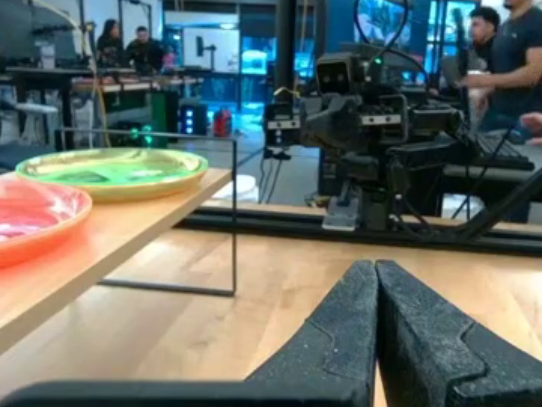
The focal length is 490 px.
Please compute the straight-line distance between the point at (x=106, y=323) and the point at (x=413, y=400).
a: 49 cm b: 32 cm
Answer: a
How far away from the viewer does the point at (x=429, y=98) sit?
a: 129 cm b: 78 cm
Answer: b
Does the camera see the point at (x=103, y=303) from a shorter distance than the point at (x=56, y=354)?
a: Yes b: No
Answer: b
